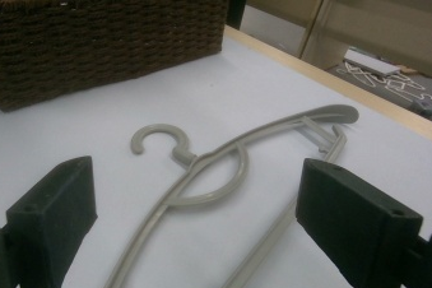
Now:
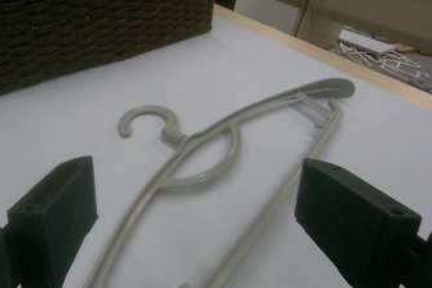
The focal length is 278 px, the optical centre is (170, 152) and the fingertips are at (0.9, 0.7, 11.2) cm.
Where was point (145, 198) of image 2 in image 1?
[156, 215]
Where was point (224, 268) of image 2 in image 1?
[232, 286]
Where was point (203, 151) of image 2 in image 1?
[212, 171]
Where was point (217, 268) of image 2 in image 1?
[225, 285]
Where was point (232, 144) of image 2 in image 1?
[240, 165]
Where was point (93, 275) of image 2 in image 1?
out of view
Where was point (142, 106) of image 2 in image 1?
[154, 124]
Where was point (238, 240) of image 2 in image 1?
[245, 259]
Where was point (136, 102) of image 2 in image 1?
[149, 120]
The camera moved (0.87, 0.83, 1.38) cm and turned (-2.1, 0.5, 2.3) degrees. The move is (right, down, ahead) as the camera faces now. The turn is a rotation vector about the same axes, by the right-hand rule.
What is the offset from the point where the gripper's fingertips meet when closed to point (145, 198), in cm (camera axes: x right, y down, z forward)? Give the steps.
In image 1: (156, 215)
Lens distortion: small
With the camera's turn undone = (156, 215) rotated by (2.1, -0.5, -2.3) degrees = (156, 205)
Shift in x = 156 - 145 = 11 px
Pixels from centre = 156 - 170 = -14 px
Depth = (focal length * move right - pixels from centre * move ahead) / shift = (278 * 0.87 - (-14) * 1.38) / 11 = (241.86 - (-19.32)) / 11 = 261.18 / 11 = 23.7 cm
Right of the camera = (x - centre x) * depth / focal length = (145 - 170) * 23.7 / 278 = -2.1 cm
Down from the camera = (y - centre y) * depth / focal length = (198 - 152) * 23.7 / 278 = 3.9 cm
From the fingertips = (right, down, depth) - fingertips = (-2.1, 3.9, 23.7) - (0.9, 0.7, 11.2) = (-3.0, 3.2, 12.5) cm
Between the fingers? no
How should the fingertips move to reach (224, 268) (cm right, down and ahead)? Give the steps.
In image 1: (232, 286)
Lens distortion: small
With the camera's turn undone = (232, 286) rotated by (2.1, -0.5, -2.3) degrees = (233, 271)
Shift in x = 233 - 224 = 9 px, too small to triangulate
Estimated depth: about 17.9 cm
Right of the camera = (x - centre x) * depth / focal length = (224 - 170) * 17.9 / 278 = 3.5 cm
Down from the camera = (y - centre y) * depth / focal length = (268 - 152) * 17.9 / 278 = 7.5 cm
From the fingertips = (right, down, depth) - fingertips = (3.5, 7.5, 17.9) - (0.9, 0.7, 11.2) = (2.6, 6.8, 6.7) cm
Between the fingers? no
